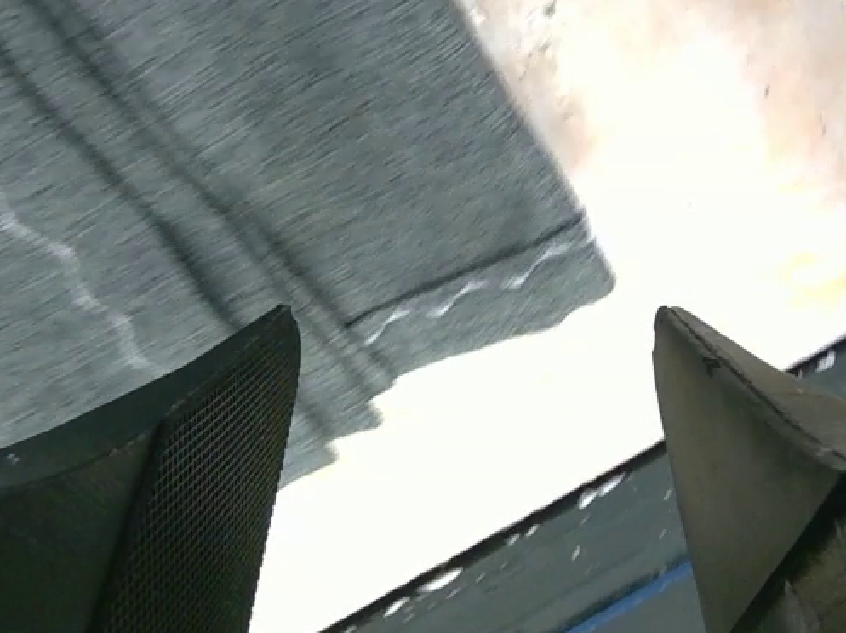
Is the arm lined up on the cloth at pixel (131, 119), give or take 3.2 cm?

no

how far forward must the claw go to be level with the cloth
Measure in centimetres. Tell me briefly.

Something like 4.3 cm.

